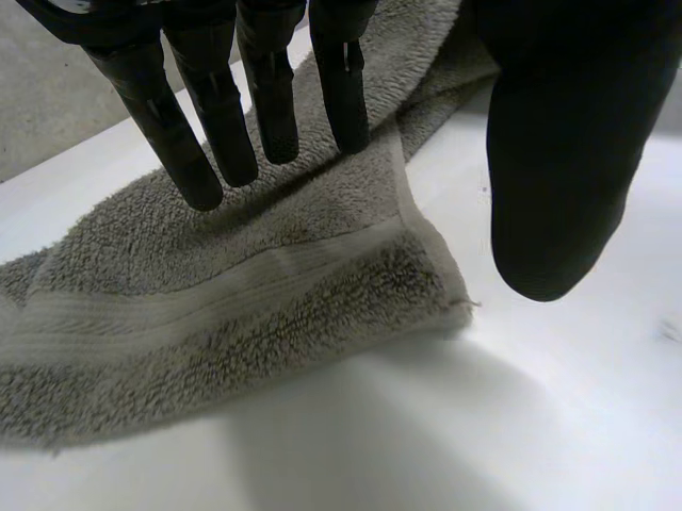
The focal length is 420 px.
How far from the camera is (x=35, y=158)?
22.01 inches

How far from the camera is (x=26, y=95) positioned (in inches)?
20.80

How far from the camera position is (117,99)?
59.3 cm

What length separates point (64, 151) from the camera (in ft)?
1.891

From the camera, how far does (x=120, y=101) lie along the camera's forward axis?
1.954 feet

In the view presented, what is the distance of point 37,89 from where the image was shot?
1.748 ft

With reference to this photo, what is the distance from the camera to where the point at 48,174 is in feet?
1.682

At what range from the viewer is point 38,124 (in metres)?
0.547
